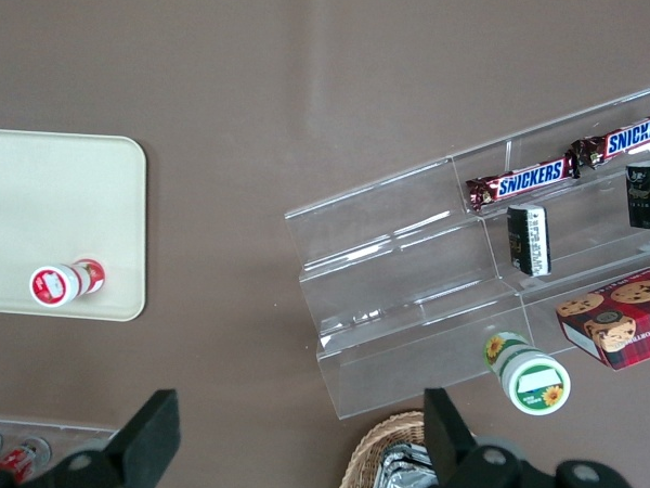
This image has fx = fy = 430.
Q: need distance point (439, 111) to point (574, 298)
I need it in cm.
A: The distance separating point (439, 111) and point (574, 298) is roughly 28.0cm.
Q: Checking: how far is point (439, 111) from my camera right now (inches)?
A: The estimated depth of point (439, 111) from the camera is 22.1in.
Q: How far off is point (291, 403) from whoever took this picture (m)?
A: In this image, the depth of point (291, 403) is roughly 0.633m.
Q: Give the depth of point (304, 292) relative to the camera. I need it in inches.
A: Along the camera's viewing axis, point (304, 292) is 23.9in out.
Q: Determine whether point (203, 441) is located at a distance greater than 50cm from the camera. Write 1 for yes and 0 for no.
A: 1
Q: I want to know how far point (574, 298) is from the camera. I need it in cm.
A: In camera coordinates, point (574, 298) has a depth of 46.6cm.
